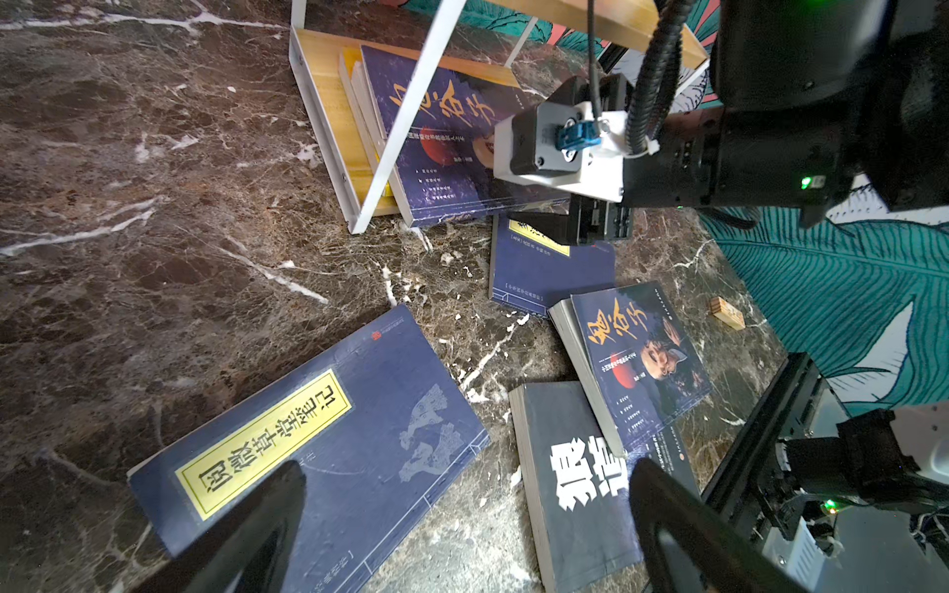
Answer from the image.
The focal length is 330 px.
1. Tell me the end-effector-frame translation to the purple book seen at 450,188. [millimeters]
9 mm to the left, 29 mm up, 233 mm forward.
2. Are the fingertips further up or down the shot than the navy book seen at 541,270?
Down.
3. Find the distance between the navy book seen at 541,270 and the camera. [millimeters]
389 mm.
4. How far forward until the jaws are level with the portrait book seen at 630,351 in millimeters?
246 mm.
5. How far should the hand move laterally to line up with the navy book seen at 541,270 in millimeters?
95 mm to the right.
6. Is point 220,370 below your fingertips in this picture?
No.
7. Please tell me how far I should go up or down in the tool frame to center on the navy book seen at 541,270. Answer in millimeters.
71 mm down.
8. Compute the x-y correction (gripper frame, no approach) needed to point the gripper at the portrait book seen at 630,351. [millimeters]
195 mm to the right, 145 mm down.
